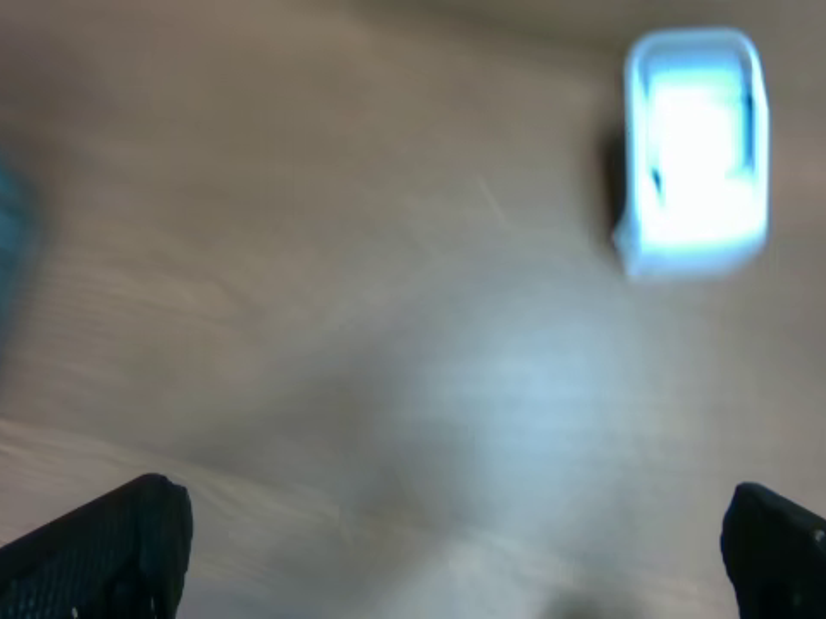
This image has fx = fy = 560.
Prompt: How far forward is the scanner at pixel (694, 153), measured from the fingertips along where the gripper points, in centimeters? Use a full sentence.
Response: The remaining forward travel before the fingers are even with the scanner at pixel (694, 153) is 29cm.

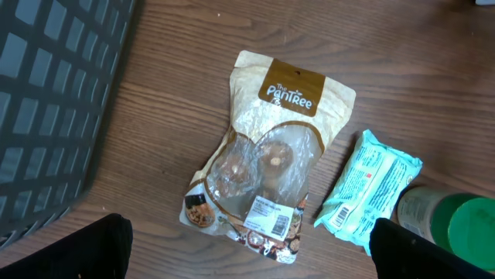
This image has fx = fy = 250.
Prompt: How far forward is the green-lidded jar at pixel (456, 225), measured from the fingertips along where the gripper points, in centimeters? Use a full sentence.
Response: The remaining forward travel before the fingers are even with the green-lidded jar at pixel (456, 225) is 10cm.

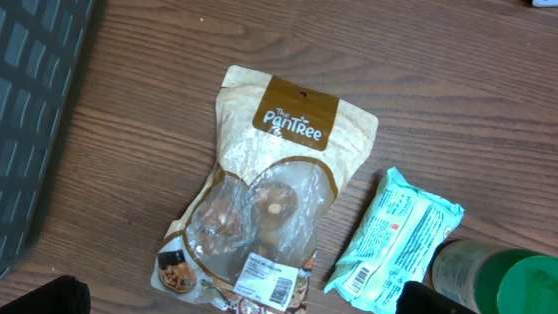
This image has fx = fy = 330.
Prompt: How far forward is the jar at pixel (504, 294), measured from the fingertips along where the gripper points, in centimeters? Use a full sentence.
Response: The remaining forward travel before the fingers are even with the jar at pixel (504, 294) is 10cm.

